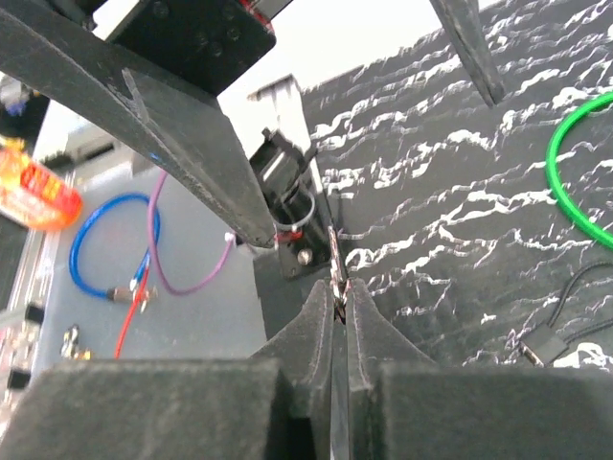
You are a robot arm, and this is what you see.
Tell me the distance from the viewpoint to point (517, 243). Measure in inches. 17.8
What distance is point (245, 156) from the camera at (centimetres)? 17.8
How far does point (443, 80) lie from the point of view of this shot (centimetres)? 63.1
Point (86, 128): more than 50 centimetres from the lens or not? yes
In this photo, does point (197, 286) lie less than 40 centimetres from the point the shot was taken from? no
